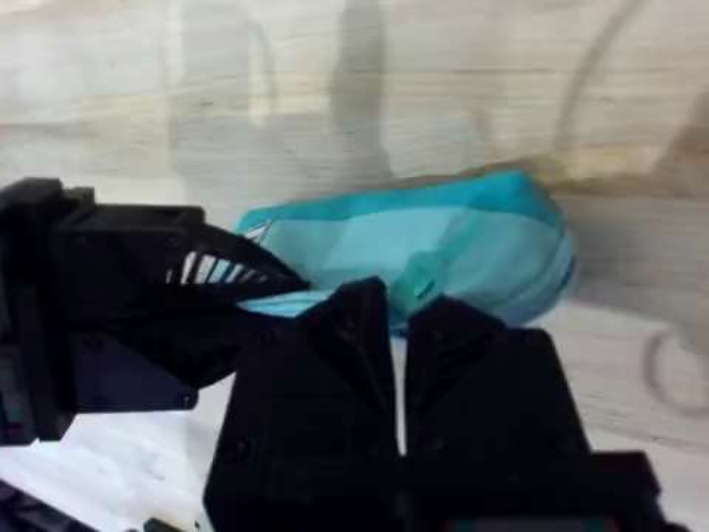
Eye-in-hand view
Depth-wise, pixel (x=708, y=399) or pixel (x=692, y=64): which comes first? Between pixel (x=708, y=399) and pixel (x=692, y=64), the one more in the foreground is pixel (x=692, y=64).
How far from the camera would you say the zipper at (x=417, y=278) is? The depth at the zipper at (x=417, y=278) is 0.206 metres.
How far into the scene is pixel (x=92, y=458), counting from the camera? The camera's distance to pixel (x=92, y=458) comes out to 0.648 metres.
